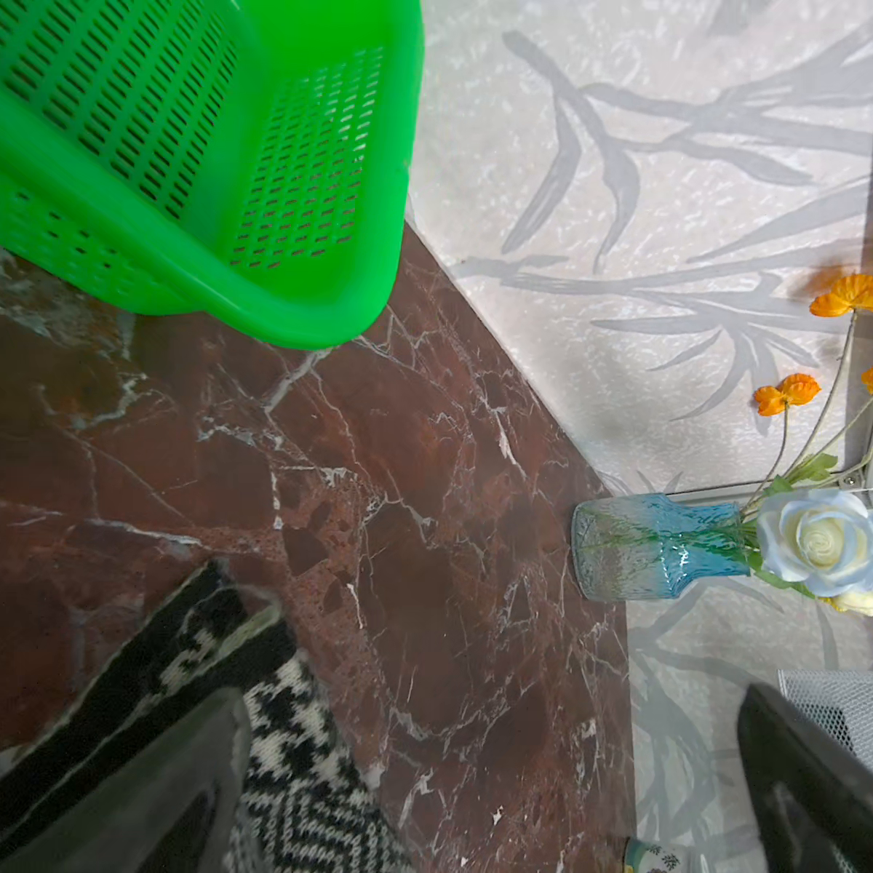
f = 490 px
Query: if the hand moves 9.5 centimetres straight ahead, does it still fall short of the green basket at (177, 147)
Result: Yep
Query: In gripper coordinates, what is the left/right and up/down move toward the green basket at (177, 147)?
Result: 14.7 centimetres left, 9.7 centimetres up
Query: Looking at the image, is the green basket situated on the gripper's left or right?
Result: left
